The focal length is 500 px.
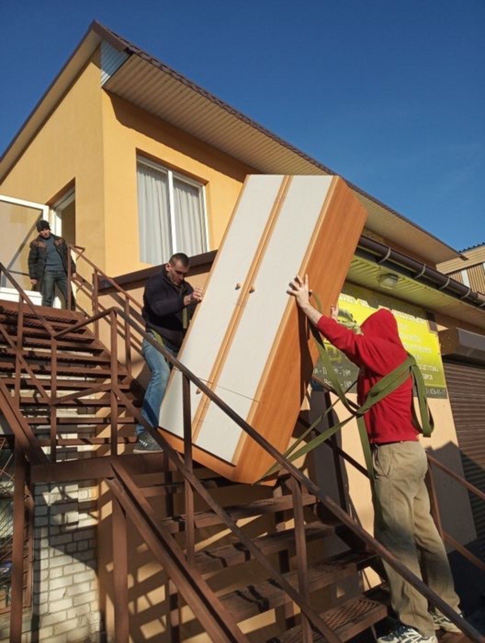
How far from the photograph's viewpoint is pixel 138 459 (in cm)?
357

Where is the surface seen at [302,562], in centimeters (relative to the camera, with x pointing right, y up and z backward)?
(32, -126, -264)

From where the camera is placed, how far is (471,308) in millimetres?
8930

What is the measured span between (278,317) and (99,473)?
153 centimetres

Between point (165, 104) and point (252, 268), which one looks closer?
point (252, 268)

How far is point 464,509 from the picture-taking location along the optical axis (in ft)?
23.4

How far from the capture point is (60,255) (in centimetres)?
682

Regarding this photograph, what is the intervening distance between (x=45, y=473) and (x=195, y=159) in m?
6.23

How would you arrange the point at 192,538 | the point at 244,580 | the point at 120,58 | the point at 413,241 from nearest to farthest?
the point at 192,538 → the point at 244,580 → the point at 120,58 → the point at 413,241

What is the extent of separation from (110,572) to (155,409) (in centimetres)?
178

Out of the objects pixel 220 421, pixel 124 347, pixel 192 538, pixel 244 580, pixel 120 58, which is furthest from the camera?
pixel 120 58

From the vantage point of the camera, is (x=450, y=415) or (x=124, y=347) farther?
(x=450, y=415)

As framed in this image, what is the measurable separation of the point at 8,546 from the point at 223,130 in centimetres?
670

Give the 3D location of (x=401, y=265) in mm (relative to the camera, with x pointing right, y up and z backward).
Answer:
(2048, 718, -6480)

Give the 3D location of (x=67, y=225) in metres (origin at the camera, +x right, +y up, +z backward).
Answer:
(-2.96, 1.62, -8.45)

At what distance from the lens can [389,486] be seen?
3020 mm

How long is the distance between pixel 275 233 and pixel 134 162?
177 inches

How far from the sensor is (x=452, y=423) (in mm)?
7699

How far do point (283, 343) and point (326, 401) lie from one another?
190 centimetres

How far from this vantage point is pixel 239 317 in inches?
139

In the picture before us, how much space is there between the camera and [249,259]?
12.1 ft

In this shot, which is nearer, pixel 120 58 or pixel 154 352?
pixel 154 352

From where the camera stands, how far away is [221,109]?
7.76 m
